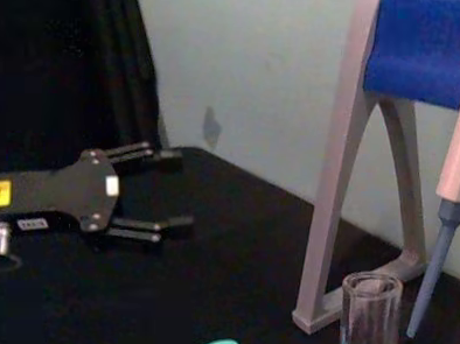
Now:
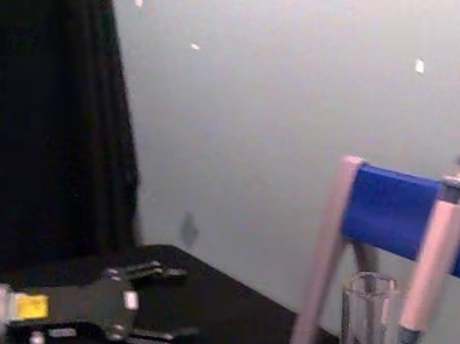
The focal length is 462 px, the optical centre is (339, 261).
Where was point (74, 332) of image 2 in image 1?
[45, 224]
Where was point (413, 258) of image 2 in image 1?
[458, 106]
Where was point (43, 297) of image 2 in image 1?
[6, 183]
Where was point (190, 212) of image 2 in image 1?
[210, 106]
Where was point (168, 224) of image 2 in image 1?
[191, 123]
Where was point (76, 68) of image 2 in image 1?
out of view
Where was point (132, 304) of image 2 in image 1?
[113, 191]
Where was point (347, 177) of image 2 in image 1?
[368, 9]
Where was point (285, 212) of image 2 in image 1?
[308, 91]
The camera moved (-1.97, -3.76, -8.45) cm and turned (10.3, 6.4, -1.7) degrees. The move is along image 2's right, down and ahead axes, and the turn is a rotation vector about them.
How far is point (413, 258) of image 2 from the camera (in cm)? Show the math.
Same point in image 1: (458, 106)
Lens distortion: small
Corrected for the turn = (458, 106) rotated by (-10.3, -6.4, 1.7) degrees = (404, 199)
Shift in y = 199 - 258 = -59 px
Pixels from centre = 199 - 261 = -62 px
Depth = (focal length * move down - pixels from centre * move ahead) / shift = (462 * (-3.76) - (-62) * (-8.45)) / (-59) = (-1737.12 - 523.9) / (-59) = -2261.02 / (-59) = 38.3 cm
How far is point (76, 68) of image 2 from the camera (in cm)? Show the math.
Same point in image 1: out of view, so can't triangulate
Depth by eye ~ 88.3 cm
